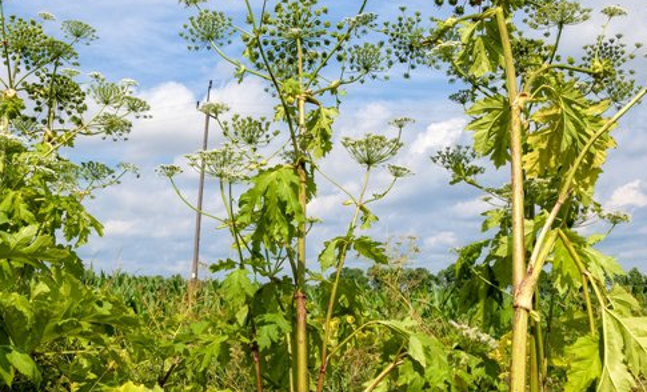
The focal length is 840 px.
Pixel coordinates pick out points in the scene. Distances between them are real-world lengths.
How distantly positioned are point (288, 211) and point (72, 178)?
9.04 ft

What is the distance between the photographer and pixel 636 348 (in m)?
3.29

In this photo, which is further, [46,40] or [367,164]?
[46,40]

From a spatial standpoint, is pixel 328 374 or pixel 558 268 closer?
pixel 558 268

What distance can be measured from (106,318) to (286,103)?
4.93 feet

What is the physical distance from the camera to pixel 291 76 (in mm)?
4692

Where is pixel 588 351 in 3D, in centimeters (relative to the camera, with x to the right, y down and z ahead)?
(100, 59, 331)

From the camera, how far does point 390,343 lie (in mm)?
4479

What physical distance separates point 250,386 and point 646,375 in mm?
3414

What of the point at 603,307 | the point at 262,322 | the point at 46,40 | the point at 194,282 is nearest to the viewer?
the point at 603,307

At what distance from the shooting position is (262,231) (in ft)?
13.7

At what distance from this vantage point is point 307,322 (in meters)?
4.56

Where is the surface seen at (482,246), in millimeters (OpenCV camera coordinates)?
(794, 251, 4363)

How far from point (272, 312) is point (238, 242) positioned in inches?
16.0

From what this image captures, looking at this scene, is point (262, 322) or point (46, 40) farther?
point (46, 40)

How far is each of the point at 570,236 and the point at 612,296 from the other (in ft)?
2.10

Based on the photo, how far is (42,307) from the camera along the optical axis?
14.5 ft

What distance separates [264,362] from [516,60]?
2.08m

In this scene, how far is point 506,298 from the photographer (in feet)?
14.9

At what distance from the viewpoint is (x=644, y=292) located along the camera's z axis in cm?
1230

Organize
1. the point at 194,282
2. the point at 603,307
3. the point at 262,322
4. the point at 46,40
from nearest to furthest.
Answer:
the point at 603,307 → the point at 262,322 → the point at 46,40 → the point at 194,282

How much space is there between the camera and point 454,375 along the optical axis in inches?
159

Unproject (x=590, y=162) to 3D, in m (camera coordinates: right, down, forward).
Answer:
(1.15, -0.15, 3.77)
